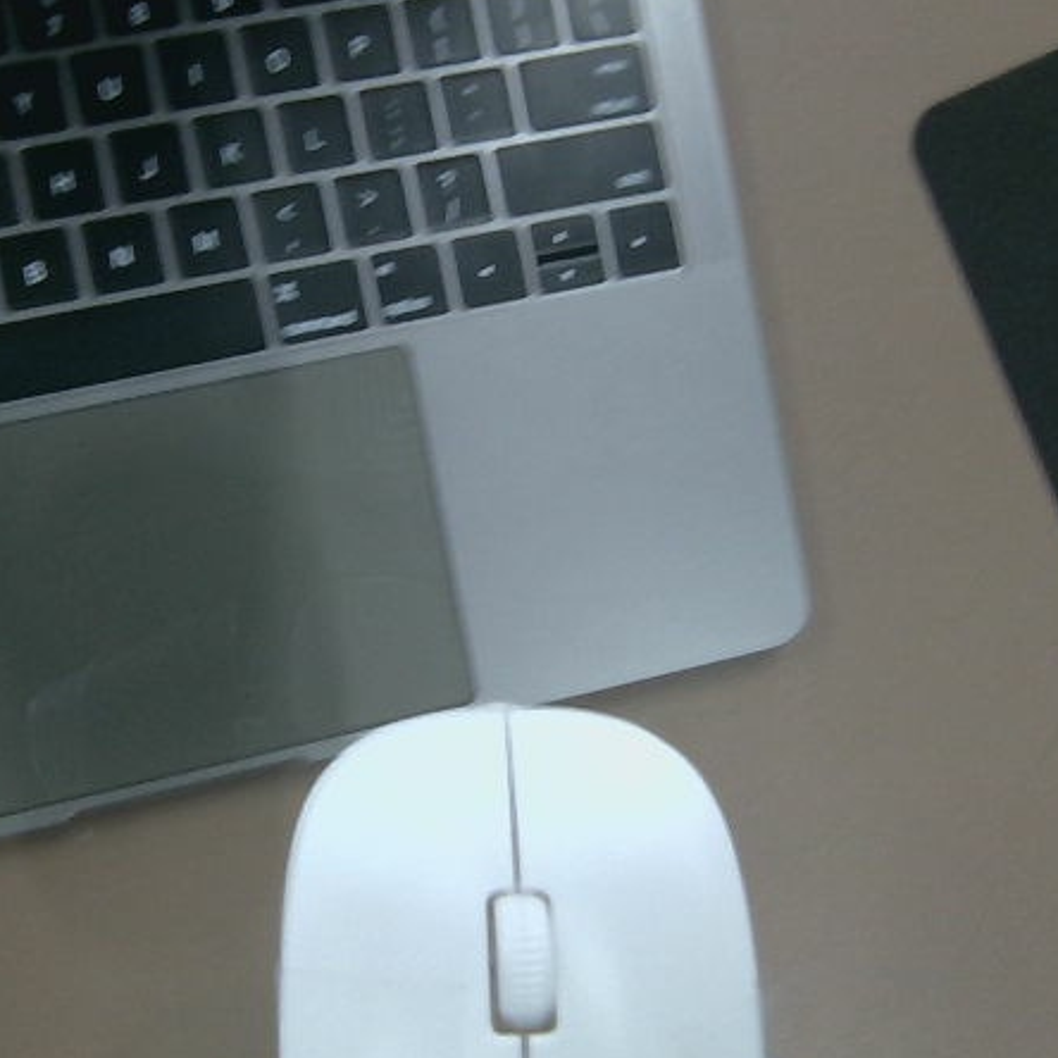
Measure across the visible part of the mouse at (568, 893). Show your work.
Physical span ~ 5.3 cm
Opposite edges: (284, 893), (744, 893)
Span in the image = 744 - 284 = 460 px
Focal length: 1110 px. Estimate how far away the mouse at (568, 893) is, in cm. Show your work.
Depth = focal length * physical span / span in the image = 1110 * 5.3 / 460 = 12.8 cm
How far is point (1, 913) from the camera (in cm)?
25.6
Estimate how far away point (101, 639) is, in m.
0.25
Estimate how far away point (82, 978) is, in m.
0.26
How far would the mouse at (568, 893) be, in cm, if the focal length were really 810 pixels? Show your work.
Depth = focal length * physical span / span in the image = 810 * 5.3 / 460 = 9.3 cm
